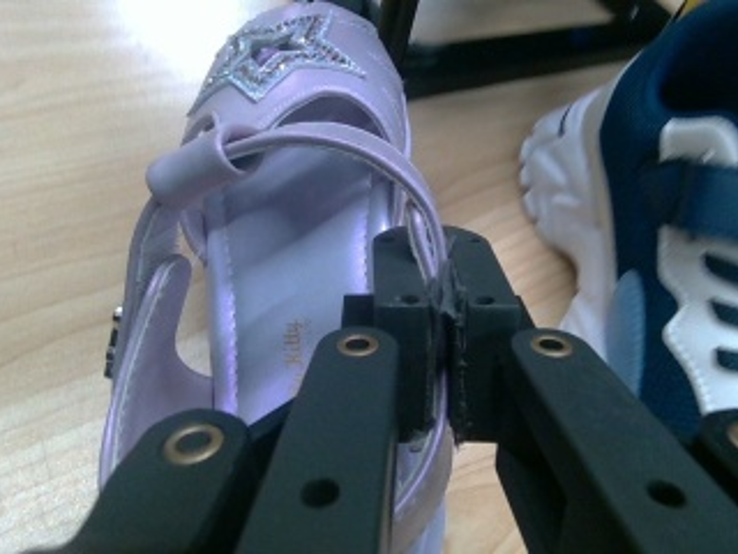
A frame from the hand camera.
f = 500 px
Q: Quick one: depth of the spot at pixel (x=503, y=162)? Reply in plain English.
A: The distance between the lens and the spot at pixel (x=503, y=162) is 24.9 cm.
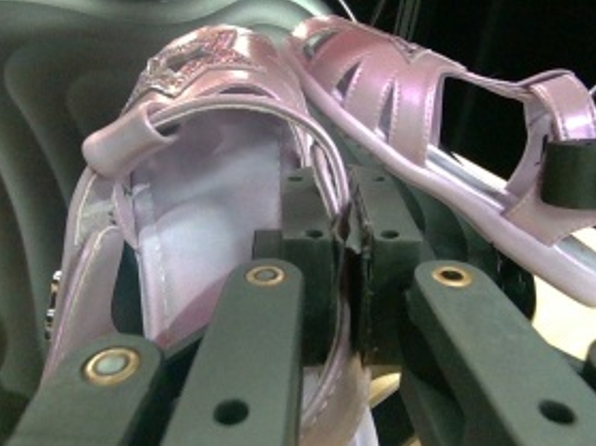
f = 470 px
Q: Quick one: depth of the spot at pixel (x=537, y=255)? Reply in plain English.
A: The distance between the lens and the spot at pixel (x=537, y=255) is 17.7 cm.
